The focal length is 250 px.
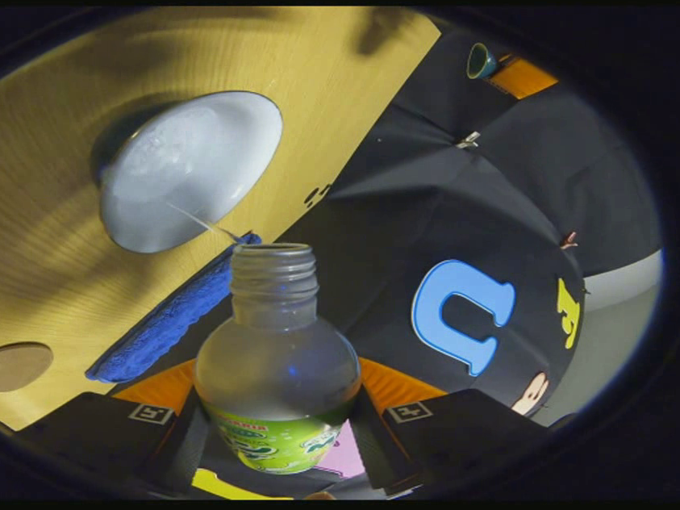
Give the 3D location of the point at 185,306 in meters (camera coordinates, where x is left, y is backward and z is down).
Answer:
(0.174, -0.234, 0.066)

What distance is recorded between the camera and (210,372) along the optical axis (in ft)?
0.240

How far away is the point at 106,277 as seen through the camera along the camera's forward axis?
0.105m

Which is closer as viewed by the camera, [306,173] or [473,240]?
[306,173]

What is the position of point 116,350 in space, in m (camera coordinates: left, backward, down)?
(0.228, -0.153, 0.115)

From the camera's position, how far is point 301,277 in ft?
0.277

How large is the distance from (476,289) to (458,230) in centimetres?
17.8

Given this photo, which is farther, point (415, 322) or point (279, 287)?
point (415, 322)

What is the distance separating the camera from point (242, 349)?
7.6 centimetres

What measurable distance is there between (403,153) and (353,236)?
1.058ft

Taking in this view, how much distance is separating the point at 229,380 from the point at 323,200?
1.931 feet

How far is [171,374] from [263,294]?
0.075 meters

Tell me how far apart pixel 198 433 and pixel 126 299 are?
15.6cm

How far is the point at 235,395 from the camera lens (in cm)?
6.8

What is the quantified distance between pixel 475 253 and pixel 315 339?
631 millimetres

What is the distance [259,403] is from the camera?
6.7cm

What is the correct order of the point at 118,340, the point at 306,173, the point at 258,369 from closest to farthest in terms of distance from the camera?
the point at 258,369 < the point at 118,340 < the point at 306,173

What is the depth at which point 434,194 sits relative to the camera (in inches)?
23.80

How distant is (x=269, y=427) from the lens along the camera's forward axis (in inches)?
2.63

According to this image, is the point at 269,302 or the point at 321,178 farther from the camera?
the point at 321,178

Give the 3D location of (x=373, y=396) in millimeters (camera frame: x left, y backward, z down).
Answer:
(-19, -88, 67)

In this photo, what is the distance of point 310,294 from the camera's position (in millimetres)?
88

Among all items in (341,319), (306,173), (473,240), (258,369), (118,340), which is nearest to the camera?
(258,369)
